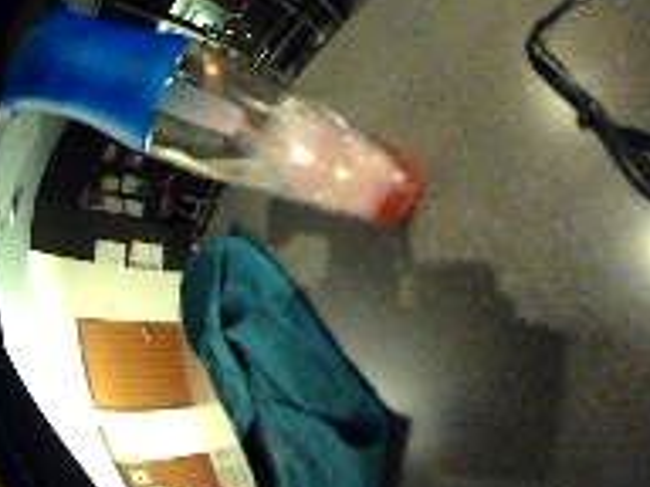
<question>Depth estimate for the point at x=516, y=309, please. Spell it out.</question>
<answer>one hundred eleven millimetres</answer>
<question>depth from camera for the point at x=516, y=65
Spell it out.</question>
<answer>one hundred thirteen millimetres</answer>
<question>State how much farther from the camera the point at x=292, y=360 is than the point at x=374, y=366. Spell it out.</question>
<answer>fifty-eight millimetres</answer>
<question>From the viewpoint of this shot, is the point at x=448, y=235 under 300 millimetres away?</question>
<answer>yes</answer>
